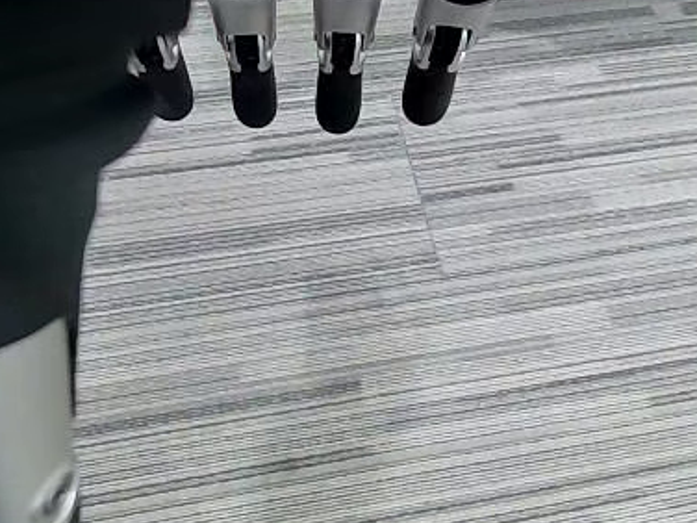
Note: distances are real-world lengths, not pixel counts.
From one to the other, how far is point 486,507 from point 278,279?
1.075 feet

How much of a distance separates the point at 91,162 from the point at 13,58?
0.071 feet

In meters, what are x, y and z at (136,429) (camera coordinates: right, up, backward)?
(-0.226, -0.178, -0.611)

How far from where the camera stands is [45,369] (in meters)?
0.115

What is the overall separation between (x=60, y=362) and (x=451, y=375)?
58.6 centimetres

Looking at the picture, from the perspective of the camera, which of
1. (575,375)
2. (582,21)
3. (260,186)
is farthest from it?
(582,21)

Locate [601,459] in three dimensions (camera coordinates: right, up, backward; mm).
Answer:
(262, -207, -646)

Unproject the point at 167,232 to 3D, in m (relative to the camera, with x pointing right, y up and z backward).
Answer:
(-0.227, 0.035, -0.711)

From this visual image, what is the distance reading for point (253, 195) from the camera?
745 mm

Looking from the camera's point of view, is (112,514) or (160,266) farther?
(160,266)

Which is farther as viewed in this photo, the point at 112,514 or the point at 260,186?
the point at 260,186

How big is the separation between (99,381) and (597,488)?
53.7cm

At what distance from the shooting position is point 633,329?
0.711m

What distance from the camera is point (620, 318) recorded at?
0.716m

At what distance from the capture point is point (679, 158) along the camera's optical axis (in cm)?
82.3

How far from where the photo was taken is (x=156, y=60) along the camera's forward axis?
0.204 metres

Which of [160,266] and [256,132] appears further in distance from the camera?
[256,132]

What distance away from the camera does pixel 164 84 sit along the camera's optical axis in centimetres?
21.1

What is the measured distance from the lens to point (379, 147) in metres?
0.791

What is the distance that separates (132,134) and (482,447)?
0.608 meters

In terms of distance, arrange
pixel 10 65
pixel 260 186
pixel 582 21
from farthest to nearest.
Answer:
1. pixel 582 21
2. pixel 260 186
3. pixel 10 65

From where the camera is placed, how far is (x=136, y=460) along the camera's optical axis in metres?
0.598

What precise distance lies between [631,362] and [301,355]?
0.372 m
